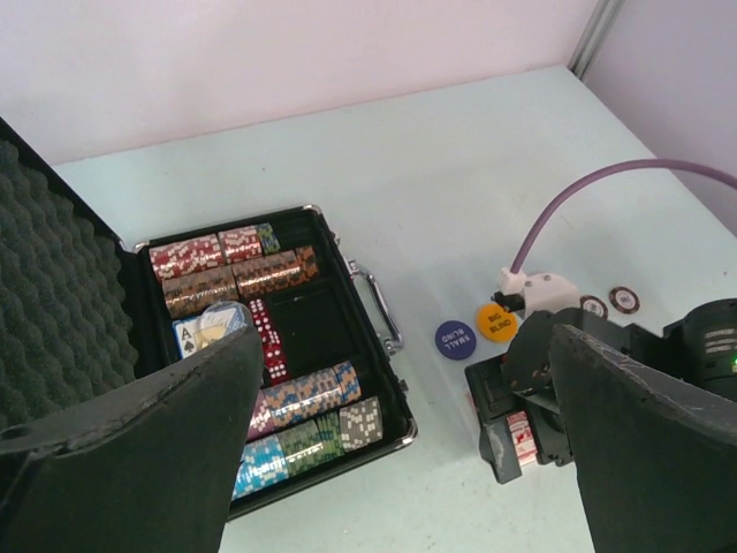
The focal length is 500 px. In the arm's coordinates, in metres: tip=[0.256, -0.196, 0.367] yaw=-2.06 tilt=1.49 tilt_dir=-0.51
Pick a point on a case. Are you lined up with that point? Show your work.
Case: at (46, 319)
Spot straight below the gripper: (342, 525)
Error right in the picture ≈ -0.216 m
Error up in the picture ≈ 0.099 m
Picture right, in the arm's axes = (cos(yaw), sin(yaw)) = (cos(-2.06), sin(-2.06)) = (-0.470, -0.883)
Picture up, in the arm's axes = (-sin(yaw), cos(yaw)) = (0.883, -0.470)
Move = error right × picture right + error up × picture up = -0.216 × (-0.470, -0.883) + 0.099 × (0.883, -0.470) = (0.189, 0.144) m
Target = tip + move = (0.256, -0.196) + (0.189, 0.144) = (0.445, -0.052) m
Length of the move = √(0.189² + 0.144²) = 0.238 m
Lined up (within 0.02 m)? 0.238 ≥ 0.02, so no
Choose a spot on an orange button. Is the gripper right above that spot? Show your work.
Orange button: at (498, 325)
Spot straight below the gripper: (342, 525)
Error right in the picture ≈ 0.167 m
Error up in the picture ≈ 0.215 m
Picture right, in the arm's axes = (cos(yaw), sin(yaw)) = (cos(-2.06), sin(-2.06)) = (-0.470, -0.883)
Picture up, in the arm's axes = (-sin(yaw), cos(yaw)) = (0.883, -0.470)
Move = error right × picture right + error up × picture up = 0.167 × (-0.470, -0.883) + 0.215 × (0.883, -0.470) = (0.111, -0.249) m
Target = tip + move = (0.256, -0.196) + (0.111, -0.249) = (0.367, -0.445) m
Length of the move = √(0.111² + (-0.249)²) = 0.273 m
Lined up (within 0.02 m)? 0.273 ≥ 0.02, so no
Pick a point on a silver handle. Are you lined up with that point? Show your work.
Silver handle: at (392, 340)
Spot straight below the gripper: (342, 525)
Error right in the picture ≈ 0.040 m
Error up in the picture ≈ 0.178 m
Picture right, in the arm's axes = (cos(yaw), sin(yaw)) = (cos(-2.06), sin(-2.06)) = (-0.470, -0.883)
Picture up, in the arm's axes = (-sin(yaw), cos(yaw)) = (0.883, -0.470)
Move = error right × picture right + error up × picture up = 0.040 × (-0.470, -0.883) + 0.178 × (0.883, -0.470) = (0.138, -0.119) m
Target = tip + move = (0.256, -0.196) + (0.138, -0.119) = (0.394, -0.315) m
Length of the move = √(0.138² + (-0.119)²) = 0.182 m
Lined up (within 0.02 m)? 0.182 ≥ 0.02, so no
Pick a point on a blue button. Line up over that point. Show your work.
Blue button: at (453, 334)
Spot straight below the gripper: (342, 525)
Error right in the picture ≈ 0.113 m
Error up in the picture ≈ 0.199 m
Picture right, in the arm's axes = (cos(yaw), sin(yaw)) = (cos(-2.06), sin(-2.06)) = (-0.470, -0.883)
Picture up, in the arm's axes = (-sin(yaw), cos(yaw)) = (0.883, -0.470)
Move = error right × picture right + error up × picture up = 0.113 × (-0.470, -0.883) + 0.199 × (0.883, -0.470) = (0.123, -0.193) m
Target = tip + move = (0.256, -0.196) + (0.123, -0.193) = (0.379, -0.389) m
Length of the move = √(0.123² + (-0.193)²) = 0.229 m
Lined up before moving (within 0.02 m)? 0.229 ≥ 0.02, so no
